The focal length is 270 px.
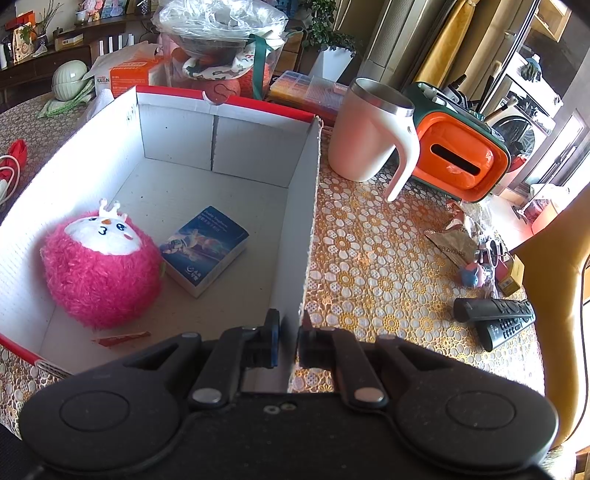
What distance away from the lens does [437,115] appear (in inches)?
11.85

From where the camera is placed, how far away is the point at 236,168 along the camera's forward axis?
308mm

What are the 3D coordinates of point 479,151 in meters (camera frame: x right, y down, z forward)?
(0.289, -0.155, 0.327)

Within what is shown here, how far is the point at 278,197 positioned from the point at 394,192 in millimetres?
152

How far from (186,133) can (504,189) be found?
221.3 centimetres

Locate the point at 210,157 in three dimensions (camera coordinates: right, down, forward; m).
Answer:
(-0.094, -0.111, 0.297)

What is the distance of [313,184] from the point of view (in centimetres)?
17.6

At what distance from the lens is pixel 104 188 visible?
0.239 meters

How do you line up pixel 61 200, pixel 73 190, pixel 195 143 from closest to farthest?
pixel 61 200
pixel 73 190
pixel 195 143

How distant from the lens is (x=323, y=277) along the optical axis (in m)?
0.277

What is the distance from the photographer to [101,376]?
5.3cm

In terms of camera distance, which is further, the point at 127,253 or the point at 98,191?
the point at 98,191

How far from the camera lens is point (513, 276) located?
1.029 feet

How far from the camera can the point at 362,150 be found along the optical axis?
32.4 cm

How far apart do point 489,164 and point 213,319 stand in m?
0.446

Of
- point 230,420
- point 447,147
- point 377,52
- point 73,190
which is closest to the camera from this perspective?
point 230,420

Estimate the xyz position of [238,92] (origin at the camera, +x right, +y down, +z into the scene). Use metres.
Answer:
(-0.085, -0.262, 0.391)

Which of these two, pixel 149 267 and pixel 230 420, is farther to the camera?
pixel 149 267

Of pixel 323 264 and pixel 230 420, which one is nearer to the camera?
pixel 230 420

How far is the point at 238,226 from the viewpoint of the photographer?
0.811 feet

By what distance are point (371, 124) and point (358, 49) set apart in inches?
59.69

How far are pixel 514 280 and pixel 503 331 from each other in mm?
97

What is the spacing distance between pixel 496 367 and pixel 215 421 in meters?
0.368
